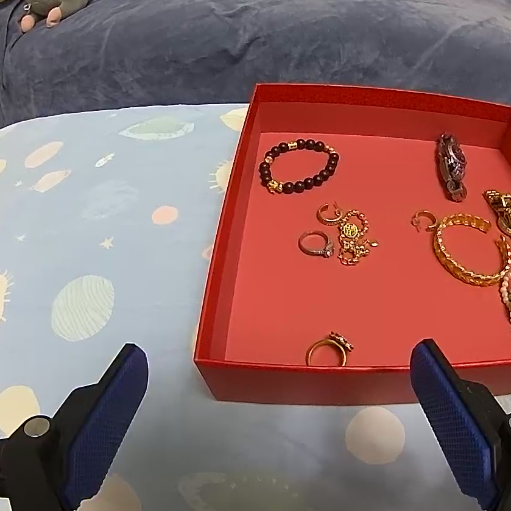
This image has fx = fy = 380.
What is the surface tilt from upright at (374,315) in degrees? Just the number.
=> 88
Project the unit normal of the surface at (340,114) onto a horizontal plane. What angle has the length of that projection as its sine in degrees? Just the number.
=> 86
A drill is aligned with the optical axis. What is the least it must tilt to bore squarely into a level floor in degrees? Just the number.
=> 39
